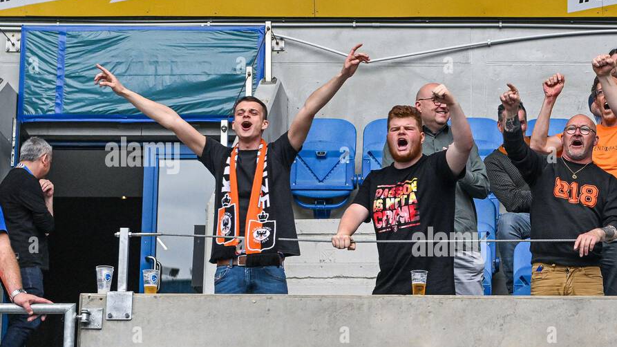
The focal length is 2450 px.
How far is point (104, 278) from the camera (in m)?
16.312
